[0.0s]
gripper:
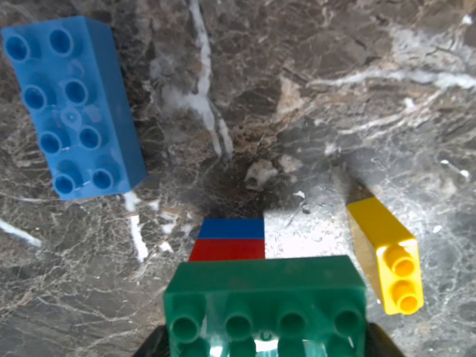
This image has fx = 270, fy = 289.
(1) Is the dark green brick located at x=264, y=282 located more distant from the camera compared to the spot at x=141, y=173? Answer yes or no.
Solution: no
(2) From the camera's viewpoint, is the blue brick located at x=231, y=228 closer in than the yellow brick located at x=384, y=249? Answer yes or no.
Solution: no
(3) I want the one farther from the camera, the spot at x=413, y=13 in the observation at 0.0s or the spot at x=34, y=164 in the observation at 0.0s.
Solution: the spot at x=34, y=164 in the observation at 0.0s
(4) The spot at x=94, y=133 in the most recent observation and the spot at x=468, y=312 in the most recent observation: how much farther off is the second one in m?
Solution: 0.034 m
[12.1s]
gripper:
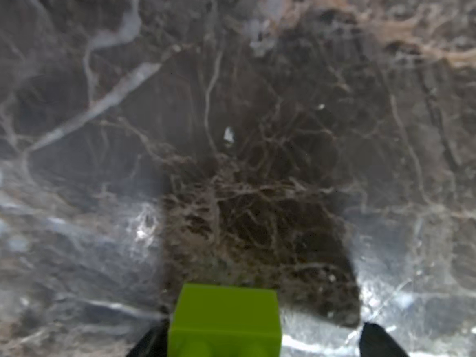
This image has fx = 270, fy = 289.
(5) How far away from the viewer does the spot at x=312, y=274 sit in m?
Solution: 0.091 m
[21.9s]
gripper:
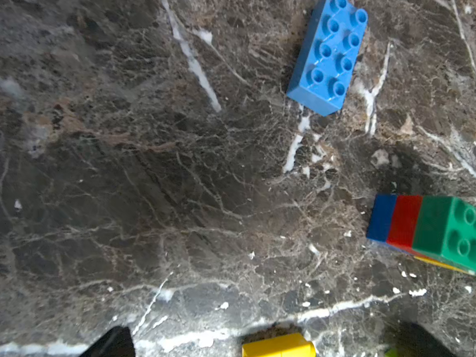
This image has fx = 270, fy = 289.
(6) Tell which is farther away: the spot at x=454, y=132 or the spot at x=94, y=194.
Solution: the spot at x=454, y=132
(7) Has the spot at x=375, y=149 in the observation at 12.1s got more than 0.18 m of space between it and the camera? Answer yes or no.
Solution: no
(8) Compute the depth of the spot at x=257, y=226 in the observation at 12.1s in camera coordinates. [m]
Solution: 0.087 m
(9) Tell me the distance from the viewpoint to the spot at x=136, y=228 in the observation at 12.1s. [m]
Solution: 0.089 m
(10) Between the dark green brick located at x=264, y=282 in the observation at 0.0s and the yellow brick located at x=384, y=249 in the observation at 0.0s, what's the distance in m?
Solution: 0.051 m
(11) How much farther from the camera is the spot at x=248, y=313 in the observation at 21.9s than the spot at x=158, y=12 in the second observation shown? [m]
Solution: 0.093 m
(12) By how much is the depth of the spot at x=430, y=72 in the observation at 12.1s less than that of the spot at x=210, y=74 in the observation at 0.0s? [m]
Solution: 0.050 m
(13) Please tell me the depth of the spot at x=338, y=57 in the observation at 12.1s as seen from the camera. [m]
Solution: 0.073 m
